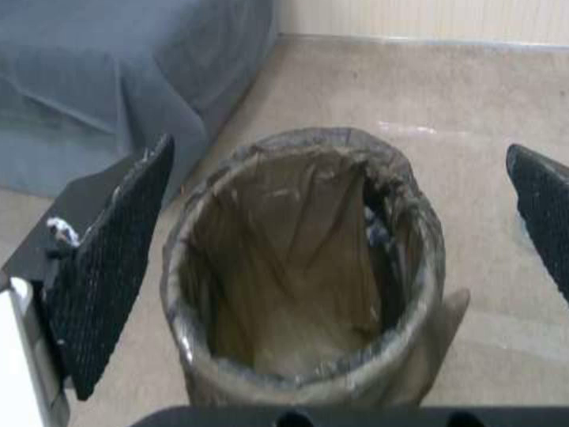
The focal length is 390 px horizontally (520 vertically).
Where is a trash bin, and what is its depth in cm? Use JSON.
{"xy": [303, 285], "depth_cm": 53.2}
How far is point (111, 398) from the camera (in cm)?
54.7
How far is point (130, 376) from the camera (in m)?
0.567
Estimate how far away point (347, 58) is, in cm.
119.3
